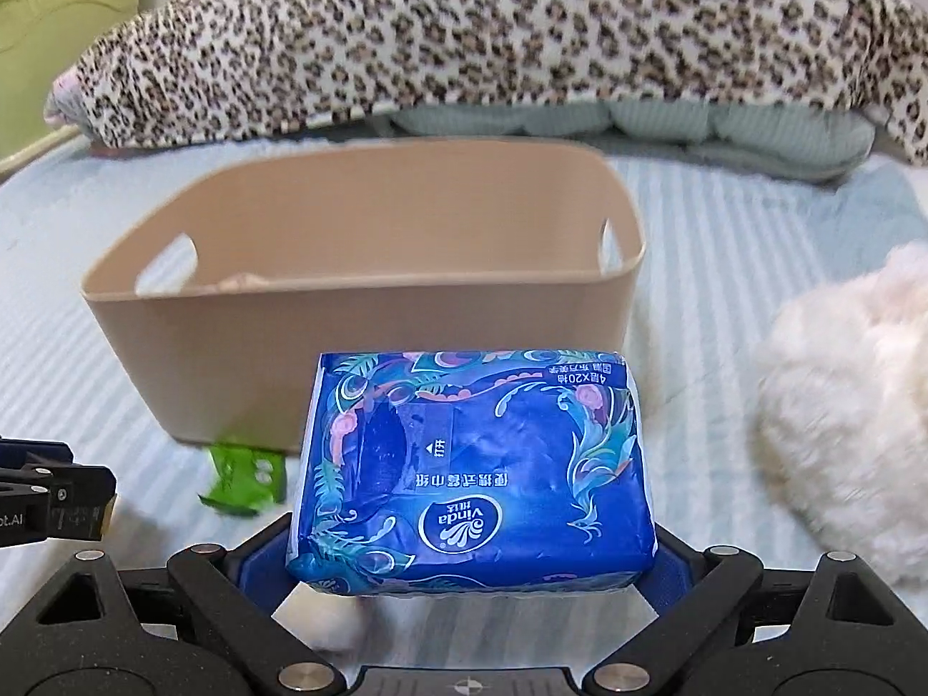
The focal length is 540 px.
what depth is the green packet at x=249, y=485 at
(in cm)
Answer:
roughly 26.1 cm
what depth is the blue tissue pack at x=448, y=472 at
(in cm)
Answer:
roughly 11.9 cm
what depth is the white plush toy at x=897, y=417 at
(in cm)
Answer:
roughly 18.5 cm
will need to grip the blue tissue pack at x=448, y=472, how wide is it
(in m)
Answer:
roughly 0.079 m
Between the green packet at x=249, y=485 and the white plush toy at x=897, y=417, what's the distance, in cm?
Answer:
roughly 32.0 cm
